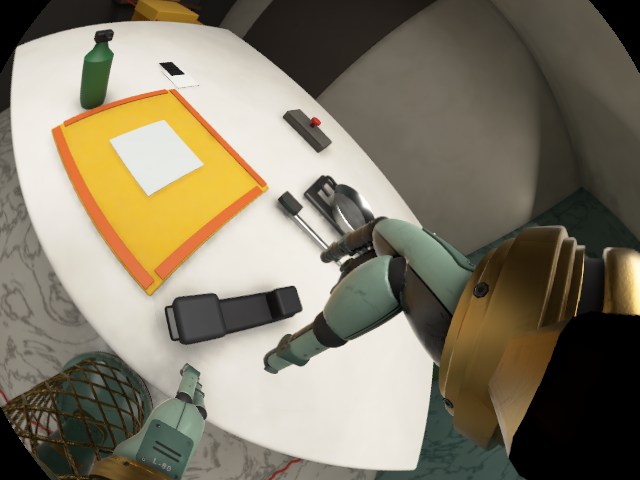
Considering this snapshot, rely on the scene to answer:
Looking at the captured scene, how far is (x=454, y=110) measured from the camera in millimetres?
1381

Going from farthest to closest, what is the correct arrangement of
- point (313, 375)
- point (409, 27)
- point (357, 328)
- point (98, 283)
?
point (409, 27) > point (313, 375) > point (98, 283) > point (357, 328)

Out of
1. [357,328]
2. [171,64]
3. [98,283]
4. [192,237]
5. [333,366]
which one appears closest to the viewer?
[357,328]

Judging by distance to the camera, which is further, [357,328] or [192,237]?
[192,237]

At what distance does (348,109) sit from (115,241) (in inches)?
78.90

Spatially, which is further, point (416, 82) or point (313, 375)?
point (416, 82)

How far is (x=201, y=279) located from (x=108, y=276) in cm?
13.8

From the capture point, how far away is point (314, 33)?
1.29 metres

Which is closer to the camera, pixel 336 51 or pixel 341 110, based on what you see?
pixel 336 51

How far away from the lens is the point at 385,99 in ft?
5.11

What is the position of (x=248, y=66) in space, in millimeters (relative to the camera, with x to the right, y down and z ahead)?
(-306, -743, 687)

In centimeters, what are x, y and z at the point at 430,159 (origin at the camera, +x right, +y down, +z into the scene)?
(101.5, -73.9, 172.5)

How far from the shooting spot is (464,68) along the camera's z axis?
1117mm

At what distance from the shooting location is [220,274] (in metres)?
0.30

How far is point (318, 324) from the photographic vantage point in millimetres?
90

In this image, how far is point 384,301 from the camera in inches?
2.88

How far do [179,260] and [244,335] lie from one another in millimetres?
141

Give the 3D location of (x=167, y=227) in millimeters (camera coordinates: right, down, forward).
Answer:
(-220, -18, 260)

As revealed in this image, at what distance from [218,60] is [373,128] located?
59.55 inches

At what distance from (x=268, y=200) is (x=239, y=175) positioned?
8.0 centimetres

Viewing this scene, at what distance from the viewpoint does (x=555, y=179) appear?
47.38 inches

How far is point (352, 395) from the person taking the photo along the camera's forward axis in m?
0.35

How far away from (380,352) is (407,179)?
1.83m
